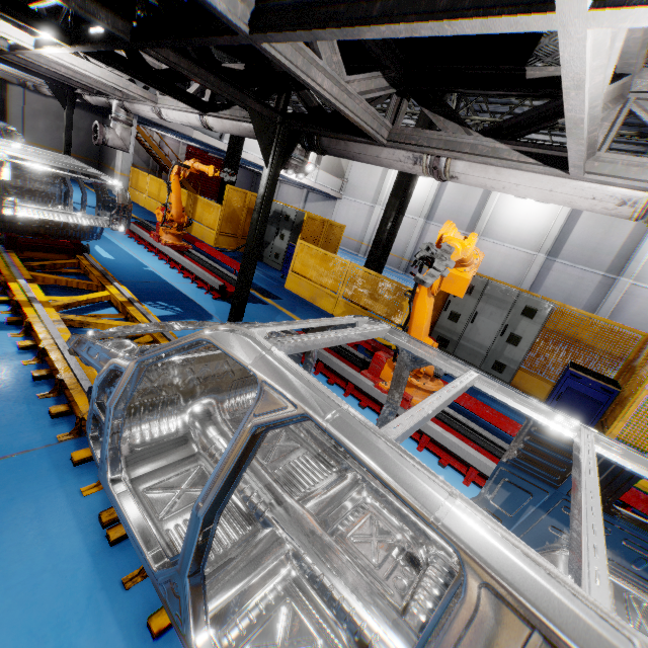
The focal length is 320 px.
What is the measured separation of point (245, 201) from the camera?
12.2 metres

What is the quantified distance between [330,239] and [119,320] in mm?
7637

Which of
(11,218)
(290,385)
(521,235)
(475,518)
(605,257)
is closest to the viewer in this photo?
(475,518)

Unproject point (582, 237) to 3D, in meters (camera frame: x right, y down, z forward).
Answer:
(14.45, -4.83, 18.09)

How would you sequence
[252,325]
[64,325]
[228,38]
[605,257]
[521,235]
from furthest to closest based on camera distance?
[521,235] > [605,257] > [64,325] > [228,38] > [252,325]

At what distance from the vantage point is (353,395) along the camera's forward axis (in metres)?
5.11

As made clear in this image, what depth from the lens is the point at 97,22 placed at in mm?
3061

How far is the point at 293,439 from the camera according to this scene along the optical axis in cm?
322

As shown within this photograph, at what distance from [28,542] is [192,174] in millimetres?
7847

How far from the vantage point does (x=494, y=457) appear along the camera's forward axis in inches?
171

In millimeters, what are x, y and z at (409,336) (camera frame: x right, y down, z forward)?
(615, 91, 2328)

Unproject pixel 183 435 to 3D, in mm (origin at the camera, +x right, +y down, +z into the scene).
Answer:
(-1188, 948, 2744)

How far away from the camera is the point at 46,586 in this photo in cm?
189

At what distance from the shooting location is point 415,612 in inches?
79.4

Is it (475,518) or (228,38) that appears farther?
(228,38)

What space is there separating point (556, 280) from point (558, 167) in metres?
19.8

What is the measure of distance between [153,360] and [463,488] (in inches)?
148

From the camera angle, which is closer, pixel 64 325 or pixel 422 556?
pixel 422 556

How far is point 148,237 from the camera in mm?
8758

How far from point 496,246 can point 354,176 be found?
1273cm

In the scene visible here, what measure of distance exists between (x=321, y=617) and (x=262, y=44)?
3.73 meters

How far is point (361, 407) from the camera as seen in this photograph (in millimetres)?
4812

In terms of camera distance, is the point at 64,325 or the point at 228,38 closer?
the point at 228,38
